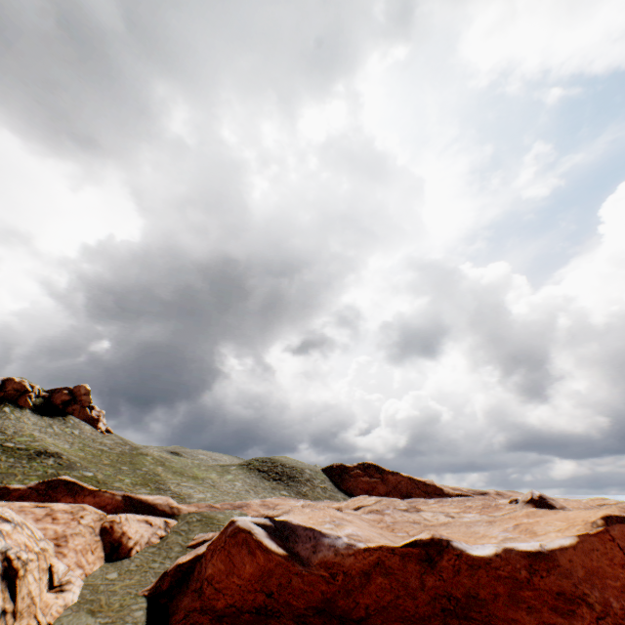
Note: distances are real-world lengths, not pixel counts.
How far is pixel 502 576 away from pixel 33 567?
74.8ft

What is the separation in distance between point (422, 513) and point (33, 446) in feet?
162

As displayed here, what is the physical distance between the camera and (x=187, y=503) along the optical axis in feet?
115

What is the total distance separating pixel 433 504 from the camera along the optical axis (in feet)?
136

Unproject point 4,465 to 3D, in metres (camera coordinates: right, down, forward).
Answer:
(-35.03, 17.38, 35.53)

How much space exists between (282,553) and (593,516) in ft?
54.3

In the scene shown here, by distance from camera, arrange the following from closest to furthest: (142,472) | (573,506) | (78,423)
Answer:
(573,506)
(142,472)
(78,423)

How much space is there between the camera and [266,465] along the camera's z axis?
60031mm

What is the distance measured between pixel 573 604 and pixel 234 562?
15708 mm

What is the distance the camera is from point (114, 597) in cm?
1861

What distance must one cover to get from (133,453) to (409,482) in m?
49.3

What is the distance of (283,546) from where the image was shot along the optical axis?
17109mm

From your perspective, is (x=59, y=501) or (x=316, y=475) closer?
(x=59, y=501)

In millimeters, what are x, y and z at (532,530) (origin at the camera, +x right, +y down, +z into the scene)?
(12046, 11939, 17094)

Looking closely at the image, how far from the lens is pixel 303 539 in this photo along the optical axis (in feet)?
57.1

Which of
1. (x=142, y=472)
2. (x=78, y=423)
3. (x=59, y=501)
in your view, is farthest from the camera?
(x=78, y=423)

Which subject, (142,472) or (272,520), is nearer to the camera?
(272,520)

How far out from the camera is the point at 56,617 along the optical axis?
53.4 feet

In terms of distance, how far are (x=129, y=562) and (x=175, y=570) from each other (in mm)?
6185

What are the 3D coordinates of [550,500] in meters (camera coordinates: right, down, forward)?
(23.59, 18.65, 31.00)

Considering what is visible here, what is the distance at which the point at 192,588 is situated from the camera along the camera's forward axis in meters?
18.0

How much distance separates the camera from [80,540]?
2155cm

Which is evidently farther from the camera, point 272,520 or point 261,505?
point 261,505
